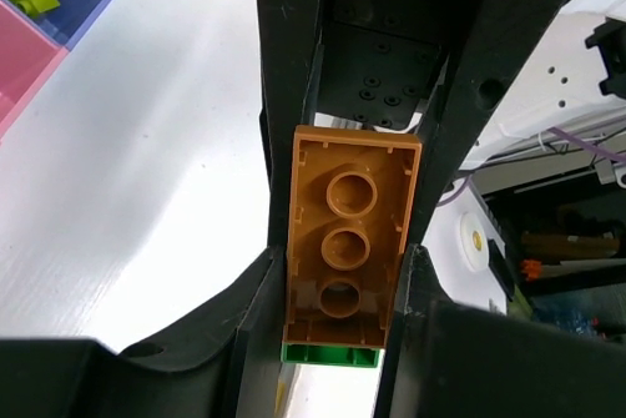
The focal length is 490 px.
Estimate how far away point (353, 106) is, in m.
0.194
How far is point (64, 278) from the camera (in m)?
0.323
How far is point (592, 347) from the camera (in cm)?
3.9
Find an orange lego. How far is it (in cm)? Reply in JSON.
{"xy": [352, 187], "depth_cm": 12.8}
